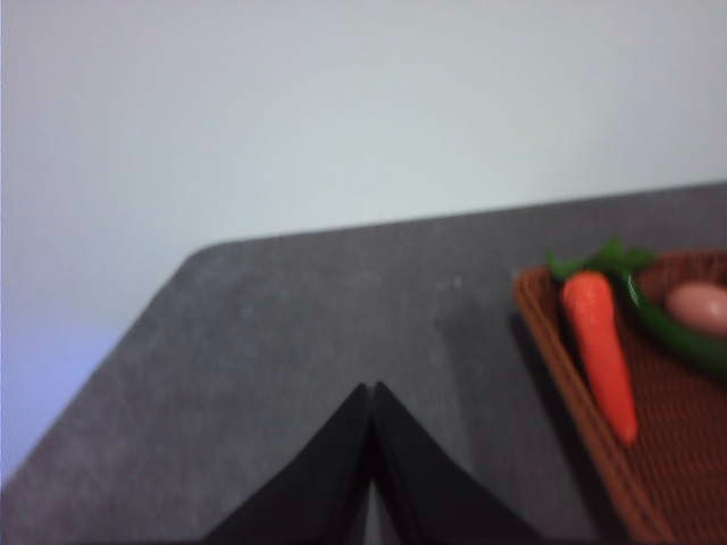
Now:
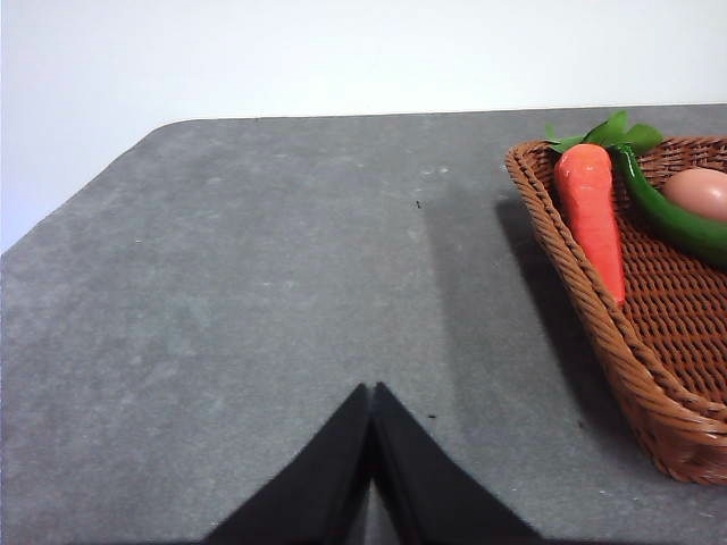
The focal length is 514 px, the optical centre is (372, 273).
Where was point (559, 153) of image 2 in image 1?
[562, 281]
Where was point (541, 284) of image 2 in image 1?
[559, 410]
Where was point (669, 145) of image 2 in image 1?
[666, 261]
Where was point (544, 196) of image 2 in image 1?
[551, 333]
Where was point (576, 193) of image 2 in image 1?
[581, 326]
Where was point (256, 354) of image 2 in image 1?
hidden
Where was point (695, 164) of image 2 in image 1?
[693, 276]
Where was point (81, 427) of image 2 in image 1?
out of view
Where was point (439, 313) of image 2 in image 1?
[466, 450]
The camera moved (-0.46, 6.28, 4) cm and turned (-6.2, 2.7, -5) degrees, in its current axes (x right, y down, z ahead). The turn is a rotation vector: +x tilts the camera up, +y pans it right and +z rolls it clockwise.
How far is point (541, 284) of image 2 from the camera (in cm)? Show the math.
In image 1: (559, 410)
Lens distortion: small
With the camera's turn undone = (559, 410) rotated by (6.2, -2.7, 5) degrees = (518, 364)
Disparity in y = 364 - 284 = 80 px
Pixels from centre = 364 - 273 = 91 px
Depth = (focal length * move down - pixels from centre * move ahead) / disparity = (514 * 6.28 - 91 * 4) / 80 = (3227.92 - 364) / 80 = 2863.92 / 80 = 35.8 cm
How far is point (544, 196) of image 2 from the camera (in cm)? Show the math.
In image 1: (551, 333)
Lens distortion: small
With the camera's turn undone = (551, 333) rotated by (6.2, -2.7, 5) degrees = (520, 291)
Disparity in y = 291 - 196 = 95 px
Pixels from centre = 291 - 273 = 18 px
Depth = (focal length * move down - pixels from centre * move ahead) / disparity = (514 * 6.28 - 18 * 4) / 95 = (3227.92 - 72) / 95 = 3155.92 / 95 = 33.2 cm
